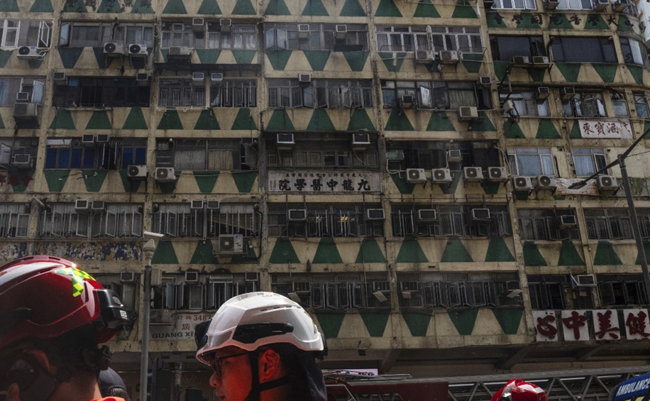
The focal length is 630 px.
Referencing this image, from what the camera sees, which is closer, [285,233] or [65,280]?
[65,280]

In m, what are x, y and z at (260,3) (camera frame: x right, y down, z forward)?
(-2.51, -7.56, 24.31)

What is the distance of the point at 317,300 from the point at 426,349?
13.1ft

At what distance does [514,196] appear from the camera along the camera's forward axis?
23216 millimetres

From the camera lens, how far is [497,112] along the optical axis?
79.3 ft

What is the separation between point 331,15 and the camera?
24.5 m

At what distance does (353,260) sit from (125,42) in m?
11.7

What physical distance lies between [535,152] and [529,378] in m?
9.75

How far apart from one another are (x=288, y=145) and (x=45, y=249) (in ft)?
29.3

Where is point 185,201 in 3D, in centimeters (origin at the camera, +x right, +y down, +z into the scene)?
(-482, 5, 2147)

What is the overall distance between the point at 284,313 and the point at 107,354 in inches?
43.4

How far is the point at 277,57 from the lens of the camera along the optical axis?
77.8 feet

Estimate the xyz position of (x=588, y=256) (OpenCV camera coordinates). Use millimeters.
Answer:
(9300, 1995, 22778)

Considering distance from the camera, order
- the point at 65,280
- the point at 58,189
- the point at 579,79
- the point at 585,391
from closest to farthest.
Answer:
the point at 65,280
the point at 585,391
the point at 58,189
the point at 579,79

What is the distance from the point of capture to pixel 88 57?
900 inches

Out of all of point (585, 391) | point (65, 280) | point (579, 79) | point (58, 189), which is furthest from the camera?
point (579, 79)

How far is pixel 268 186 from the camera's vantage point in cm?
2198

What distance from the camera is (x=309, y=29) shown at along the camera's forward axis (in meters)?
24.3

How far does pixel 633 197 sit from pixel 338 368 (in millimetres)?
12706

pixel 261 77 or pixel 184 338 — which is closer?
pixel 184 338

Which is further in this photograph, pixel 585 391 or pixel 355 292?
pixel 355 292

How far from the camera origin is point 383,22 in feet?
81.2

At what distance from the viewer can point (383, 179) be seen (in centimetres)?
2268
